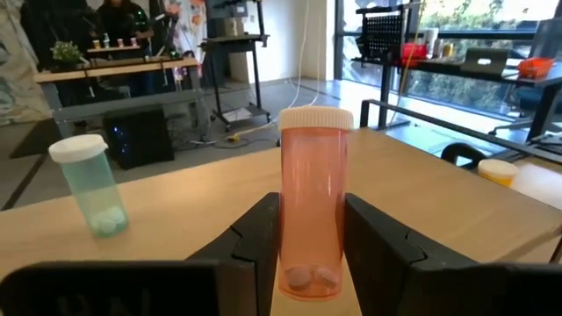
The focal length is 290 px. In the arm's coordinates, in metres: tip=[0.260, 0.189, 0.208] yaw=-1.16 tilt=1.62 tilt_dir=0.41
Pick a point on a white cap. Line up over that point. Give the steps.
White cap: at (315, 118)
Going straight down, the gripper lands at: (309, 210)
Error right in the picture ≈ 0.001 m
Error up in the picture ≈ -0.006 m, after correcting for the viewing angle (in raw pixels, the point is above the landing spot)
Picture right, in the arm's axes = (cos(yaw), sin(yaw)) = (cos(-1.16), sin(-1.16)) = (0.399, -0.917)
Picture up, in the arm's axes = (-sin(yaw), cos(yaw)) = (0.917, 0.399)
Move = error right · picture right + error up · picture up = 0.001 · (0.399, -0.917) + (-0.006) · (0.917, 0.399) = (-0.005, -0.003) m
New position = tip + move = (0.260, 0.189) + (-0.005, -0.003) = (0.255, 0.186) m
Length of the move = √((-0.005)² + (-0.003)²) = 0.006 m
Lined up already (within 0.02 m)? 0.006 < 0.02, so yes
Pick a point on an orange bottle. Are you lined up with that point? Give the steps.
Orange bottle: at (496, 171)
Going straight down, the gripper lands at: (309, 210)
Error right in the picture ≈ 0.282 m
Error up in the picture ≈ 0.263 m
Picture right, in the arm's axes = (cos(yaw), sin(yaw)) = (cos(-1.16), sin(-1.16)) = (0.399, -0.917)
Picture up, in the arm's axes = (-sin(yaw), cos(yaw)) = (0.917, 0.399)
Move = error right · picture right + error up · picture up = 0.282 · (0.399, -0.917) + 0.263 · (0.917, 0.399) = (0.354, -0.154) m
New position = tip + move = (0.260, 0.189) + (0.354, -0.154) = (0.614, 0.035) m
Length of the move = √(0.354² + (-0.154)²) = 0.386 m
Lined up (within 0.02 m)? 0.386 ≥ 0.02, so no
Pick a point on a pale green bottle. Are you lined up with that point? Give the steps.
Pale green bottle: at (92, 183)
Going straight down, the gripper lands at: (309, 210)
Error right in the picture ≈ -0.123 m
Error up in the picture ≈ 0.056 m
Picture right, in the arm's axes = (cos(yaw), sin(yaw)) = (cos(-1.16), sin(-1.16)) = (0.399, -0.917)
Picture up, in the arm's axes = (-sin(yaw), cos(yaw)) = (0.917, 0.399)
Move = error right · picture right + error up · picture up = -0.123 · (0.399, -0.917) + 0.056 · (0.917, 0.399) = (0.002, 0.135) m
New position = tip + move = (0.260, 0.189) + (0.002, 0.135) = (0.262, 0.324) m
Length of the move = √(0.002² + 0.135²) = 0.135 m
Lined up (within 0.02 m)? 0.135 ≥ 0.02, so no
